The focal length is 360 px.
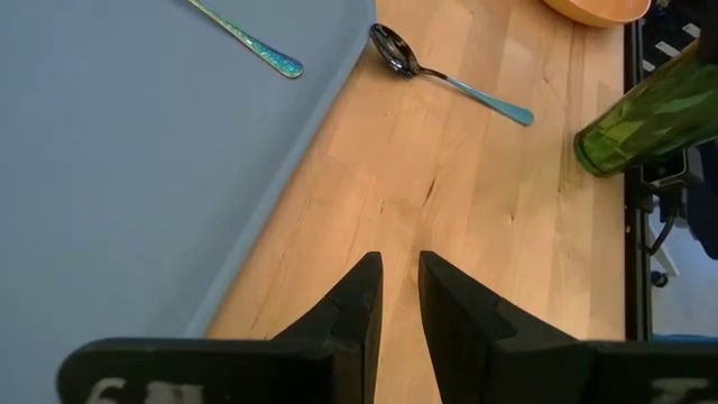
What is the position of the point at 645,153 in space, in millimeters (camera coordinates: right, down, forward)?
(288, -53, 365)

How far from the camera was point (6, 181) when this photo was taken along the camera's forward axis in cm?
22.7

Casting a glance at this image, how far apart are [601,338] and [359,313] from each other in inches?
14.69

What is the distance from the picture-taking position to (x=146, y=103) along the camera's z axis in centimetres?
27.3

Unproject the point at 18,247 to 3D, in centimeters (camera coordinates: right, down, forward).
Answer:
(-20.8, 2.6, 21.8)

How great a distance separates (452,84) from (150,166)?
0.297m

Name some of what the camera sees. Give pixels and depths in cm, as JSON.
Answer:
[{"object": "spoon", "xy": [449, 77], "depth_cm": 37.9}]

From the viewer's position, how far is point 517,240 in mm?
346

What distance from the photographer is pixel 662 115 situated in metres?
0.332

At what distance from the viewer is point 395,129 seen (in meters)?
0.342

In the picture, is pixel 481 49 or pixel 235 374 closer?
pixel 235 374

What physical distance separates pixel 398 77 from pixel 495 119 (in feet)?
0.380

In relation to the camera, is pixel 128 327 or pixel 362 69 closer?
pixel 128 327

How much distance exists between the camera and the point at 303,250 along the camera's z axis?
0.902ft

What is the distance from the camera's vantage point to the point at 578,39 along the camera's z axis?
49.7 cm

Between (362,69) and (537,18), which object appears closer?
(362,69)

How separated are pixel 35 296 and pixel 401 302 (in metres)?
0.237

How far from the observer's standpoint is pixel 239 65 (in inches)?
12.21
